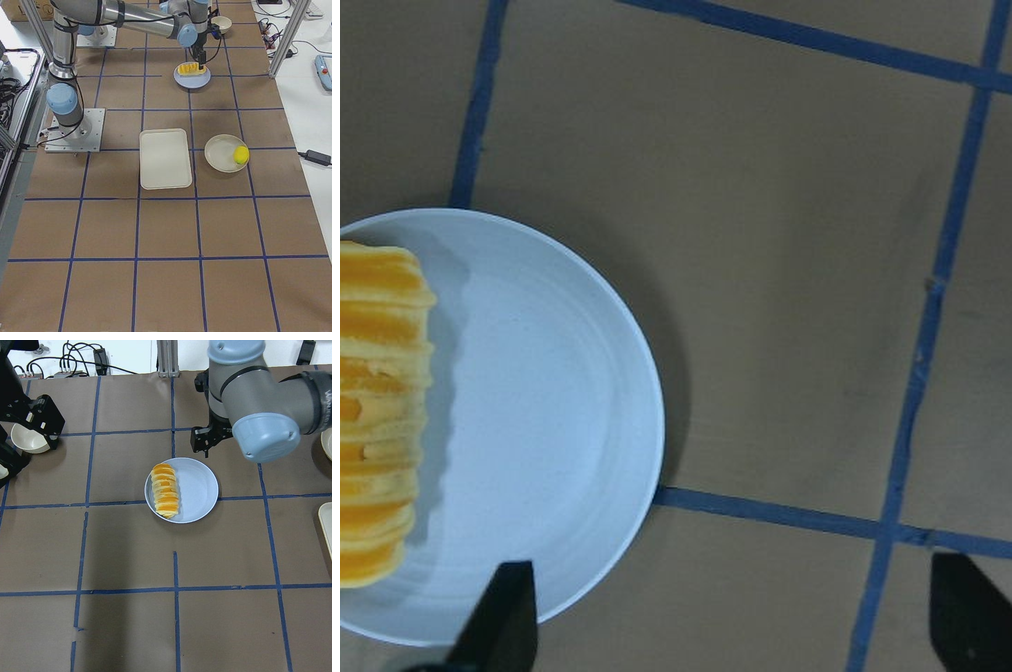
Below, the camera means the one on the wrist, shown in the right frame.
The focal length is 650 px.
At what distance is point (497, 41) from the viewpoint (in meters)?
0.310

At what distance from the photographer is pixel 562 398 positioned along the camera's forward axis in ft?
1.055

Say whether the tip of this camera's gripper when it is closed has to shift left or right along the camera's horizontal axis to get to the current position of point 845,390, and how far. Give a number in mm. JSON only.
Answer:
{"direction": "right", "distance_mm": 75}

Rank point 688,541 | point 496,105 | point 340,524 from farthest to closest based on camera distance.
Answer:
point 688,541, point 496,105, point 340,524

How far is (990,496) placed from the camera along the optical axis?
34.5 cm

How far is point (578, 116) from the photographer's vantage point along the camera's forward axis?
315mm

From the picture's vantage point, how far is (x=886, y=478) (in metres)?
0.340

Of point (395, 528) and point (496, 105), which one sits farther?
point (496, 105)

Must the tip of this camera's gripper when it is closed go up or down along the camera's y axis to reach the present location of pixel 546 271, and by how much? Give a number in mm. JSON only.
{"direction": "up", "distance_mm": 88}

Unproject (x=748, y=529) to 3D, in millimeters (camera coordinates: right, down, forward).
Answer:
(37, 100, 336)

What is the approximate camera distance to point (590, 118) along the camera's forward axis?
316 millimetres

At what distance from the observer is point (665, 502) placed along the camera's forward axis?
33.2 cm

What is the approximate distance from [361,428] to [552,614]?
0.122m

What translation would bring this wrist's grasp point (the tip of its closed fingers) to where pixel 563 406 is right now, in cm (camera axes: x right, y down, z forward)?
(-6.8, -2.3, 16.2)

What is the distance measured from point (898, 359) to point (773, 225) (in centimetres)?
9.5

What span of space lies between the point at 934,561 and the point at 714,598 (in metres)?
0.214

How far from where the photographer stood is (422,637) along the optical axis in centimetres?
30.1

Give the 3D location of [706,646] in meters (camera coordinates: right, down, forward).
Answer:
(0.016, 0.161, 0.338)

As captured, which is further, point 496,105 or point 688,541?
point 688,541

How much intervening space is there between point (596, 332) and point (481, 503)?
0.103 metres

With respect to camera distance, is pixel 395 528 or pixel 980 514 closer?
pixel 395 528

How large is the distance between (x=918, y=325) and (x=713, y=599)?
0.177 metres

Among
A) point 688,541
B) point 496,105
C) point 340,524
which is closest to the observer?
point 340,524

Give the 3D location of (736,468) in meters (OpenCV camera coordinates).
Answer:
(0.030, 0.068, 0.334)

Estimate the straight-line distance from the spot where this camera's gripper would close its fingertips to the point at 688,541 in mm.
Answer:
181

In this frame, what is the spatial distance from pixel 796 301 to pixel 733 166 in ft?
0.245

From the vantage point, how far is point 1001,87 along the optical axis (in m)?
0.330
